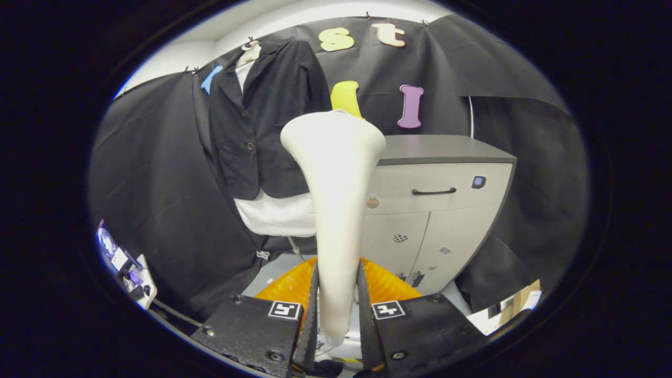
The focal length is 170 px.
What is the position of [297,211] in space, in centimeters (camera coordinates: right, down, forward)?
(-13.4, 7.4, 51.3)

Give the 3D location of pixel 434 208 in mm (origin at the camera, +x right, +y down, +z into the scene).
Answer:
(245, 51, 390)

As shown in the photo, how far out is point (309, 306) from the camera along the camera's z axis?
2.72 inches

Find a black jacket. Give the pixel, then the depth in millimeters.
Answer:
[268,121], 418 millimeters

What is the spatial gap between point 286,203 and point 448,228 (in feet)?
1.638

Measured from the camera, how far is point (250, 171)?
47.7cm

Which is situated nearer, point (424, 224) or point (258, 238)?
point (424, 224)

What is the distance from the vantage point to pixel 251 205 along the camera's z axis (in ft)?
1.773

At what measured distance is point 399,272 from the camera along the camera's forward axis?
1.800 feet

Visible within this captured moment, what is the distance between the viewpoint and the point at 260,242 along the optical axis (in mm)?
1539

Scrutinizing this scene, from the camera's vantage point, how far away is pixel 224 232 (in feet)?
3.701

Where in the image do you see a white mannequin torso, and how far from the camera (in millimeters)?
(275, 216), 535 millimeters

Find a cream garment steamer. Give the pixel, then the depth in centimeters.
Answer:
(336, 189), 11.6 centimeters

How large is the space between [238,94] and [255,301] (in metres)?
0.603

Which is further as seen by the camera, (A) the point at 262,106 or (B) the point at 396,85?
(B) the point at 396,85

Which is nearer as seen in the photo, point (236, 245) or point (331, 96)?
point (331, 96)

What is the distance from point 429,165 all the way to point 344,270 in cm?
32.2

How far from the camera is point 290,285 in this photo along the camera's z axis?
0.297ft

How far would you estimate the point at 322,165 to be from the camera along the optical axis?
11.7 centimetres

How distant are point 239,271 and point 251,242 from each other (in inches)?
15.02

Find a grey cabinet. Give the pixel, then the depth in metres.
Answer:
(445, 210), 0.388 metres
